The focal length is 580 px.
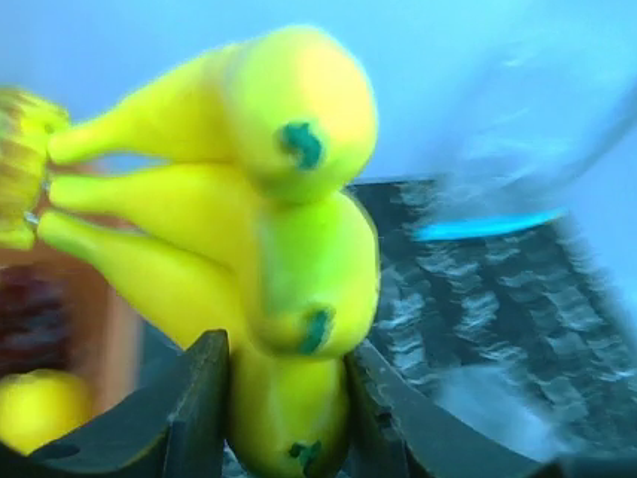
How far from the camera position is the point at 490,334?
2.323ft

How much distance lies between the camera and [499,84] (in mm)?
695

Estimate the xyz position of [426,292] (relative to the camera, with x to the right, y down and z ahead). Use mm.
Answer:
(131, 66, 708)

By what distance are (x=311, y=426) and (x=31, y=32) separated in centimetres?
41.7

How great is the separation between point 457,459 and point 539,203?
0.858 meters

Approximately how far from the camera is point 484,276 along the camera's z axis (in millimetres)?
767

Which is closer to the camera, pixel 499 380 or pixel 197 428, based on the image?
pixel 197 428

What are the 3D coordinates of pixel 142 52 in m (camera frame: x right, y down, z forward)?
(-0.144, -0.152, 0.478)

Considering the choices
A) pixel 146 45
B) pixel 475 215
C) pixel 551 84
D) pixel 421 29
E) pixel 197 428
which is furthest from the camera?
pixel 475 215

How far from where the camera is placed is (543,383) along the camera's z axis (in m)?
0.691

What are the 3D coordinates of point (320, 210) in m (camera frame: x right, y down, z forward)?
(0.000, -0.005, 0.113)

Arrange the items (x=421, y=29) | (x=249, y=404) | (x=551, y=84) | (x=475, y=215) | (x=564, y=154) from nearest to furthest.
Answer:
(x=249, y=404) → (x=421, y=29) → (x=551, y=84) → (x=475, y=215) → (x=564, y=154)

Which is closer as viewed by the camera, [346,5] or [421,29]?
[346,5]

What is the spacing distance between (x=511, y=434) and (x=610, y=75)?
0.497 m

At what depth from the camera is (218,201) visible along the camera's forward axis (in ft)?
0.453

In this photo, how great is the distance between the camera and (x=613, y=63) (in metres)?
0.778

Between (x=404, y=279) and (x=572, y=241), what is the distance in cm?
33.8

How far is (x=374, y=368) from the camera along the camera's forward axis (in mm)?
115

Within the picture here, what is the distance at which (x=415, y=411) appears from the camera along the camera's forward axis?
9.2 cm

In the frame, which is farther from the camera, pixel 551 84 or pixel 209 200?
pixel 551 84

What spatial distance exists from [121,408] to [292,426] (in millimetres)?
38

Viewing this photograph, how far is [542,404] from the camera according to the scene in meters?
0.670

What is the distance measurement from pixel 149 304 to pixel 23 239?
6.3cm
